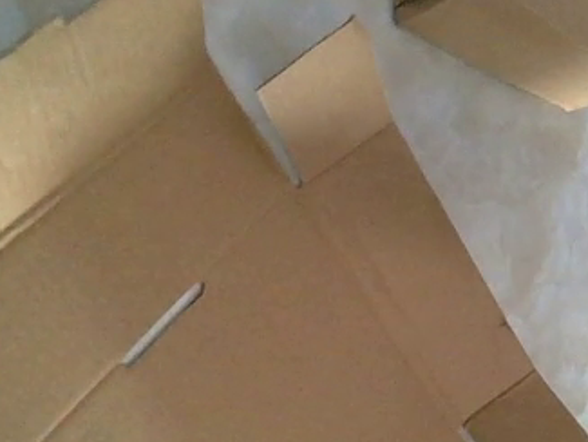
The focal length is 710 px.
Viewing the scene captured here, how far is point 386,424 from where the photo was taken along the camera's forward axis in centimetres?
30.3

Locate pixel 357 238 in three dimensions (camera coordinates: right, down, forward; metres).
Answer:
(0.027, 0.007, 0.300)

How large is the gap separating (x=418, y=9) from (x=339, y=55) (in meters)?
0.08

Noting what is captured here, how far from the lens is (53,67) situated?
0.20 meters

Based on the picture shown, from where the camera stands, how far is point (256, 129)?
27.3 cm

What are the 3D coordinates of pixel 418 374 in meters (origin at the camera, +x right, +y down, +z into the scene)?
(0.057, 0.070, 0.318)

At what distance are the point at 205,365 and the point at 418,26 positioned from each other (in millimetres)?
179

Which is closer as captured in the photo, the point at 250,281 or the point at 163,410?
the point at 163,410

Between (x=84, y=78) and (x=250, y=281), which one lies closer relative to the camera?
(x=84, y=78)

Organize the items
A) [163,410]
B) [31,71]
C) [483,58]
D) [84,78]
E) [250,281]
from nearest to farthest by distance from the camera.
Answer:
[31,71] < [84,78] < [163,410] < [250,281] < [483,58]

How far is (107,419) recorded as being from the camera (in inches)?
9.00

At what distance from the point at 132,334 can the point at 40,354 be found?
0.097ft

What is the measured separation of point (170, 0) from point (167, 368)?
118mm

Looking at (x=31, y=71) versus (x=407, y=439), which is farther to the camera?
(x=407, y=439)

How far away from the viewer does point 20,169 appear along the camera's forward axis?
8.22 inches

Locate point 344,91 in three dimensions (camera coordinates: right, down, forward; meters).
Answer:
(0.019, -0.047, 0.263)

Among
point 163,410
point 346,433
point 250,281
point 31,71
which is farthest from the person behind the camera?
point 346,433

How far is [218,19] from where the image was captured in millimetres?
266

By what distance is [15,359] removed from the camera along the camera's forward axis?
213mm

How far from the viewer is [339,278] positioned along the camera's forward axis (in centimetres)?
29.3

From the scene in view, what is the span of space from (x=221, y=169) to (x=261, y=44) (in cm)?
5.3

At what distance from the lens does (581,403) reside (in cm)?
40.2

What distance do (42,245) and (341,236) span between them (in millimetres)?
120
